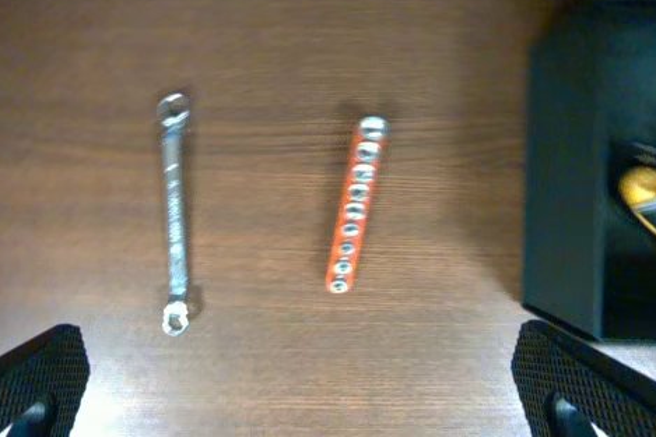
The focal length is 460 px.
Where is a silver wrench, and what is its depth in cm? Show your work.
Pixel: (172, 109)
Edges: (172, 94), (172, 335)
Size in the image = 335 − 94 = 241 px
Actual size ≈ 17.2 cm
Distance from the camera = focal length × actual size ÷ size in the image = 460 × 17.2 ÷ 241 = 32.8 cm
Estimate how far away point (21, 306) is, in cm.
32.6
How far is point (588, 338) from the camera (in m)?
0.239
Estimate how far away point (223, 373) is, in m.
0.320
